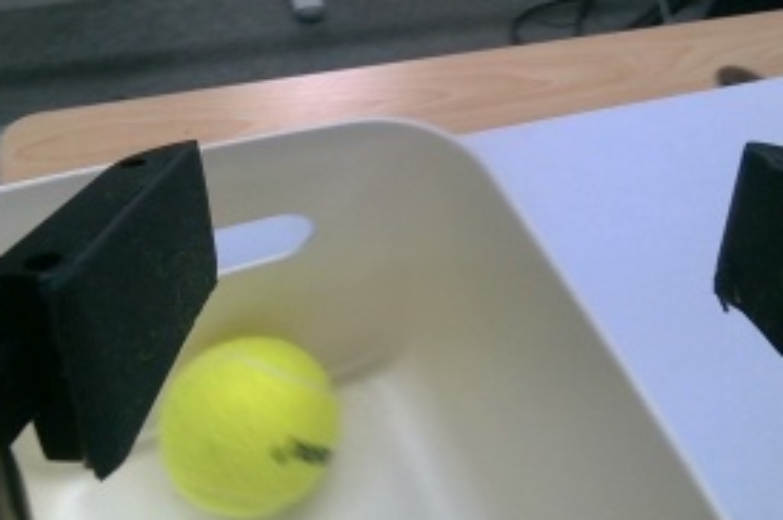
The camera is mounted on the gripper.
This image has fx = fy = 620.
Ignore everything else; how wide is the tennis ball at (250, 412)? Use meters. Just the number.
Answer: 0.063
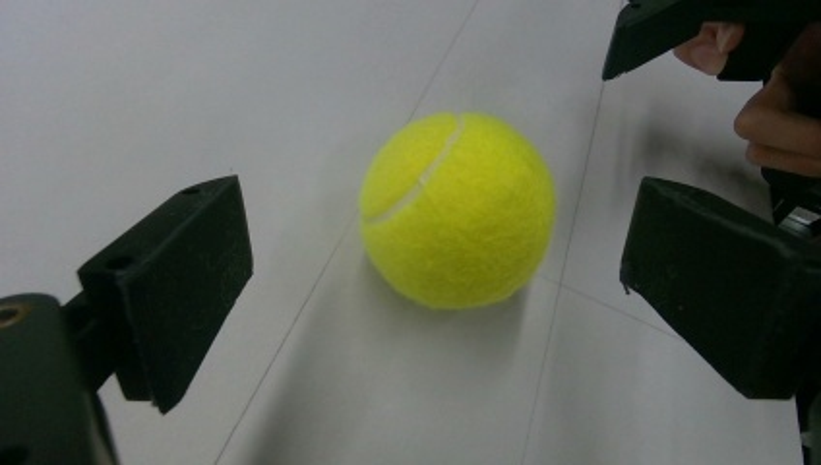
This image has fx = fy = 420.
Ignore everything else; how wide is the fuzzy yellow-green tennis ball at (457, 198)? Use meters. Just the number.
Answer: 0.061
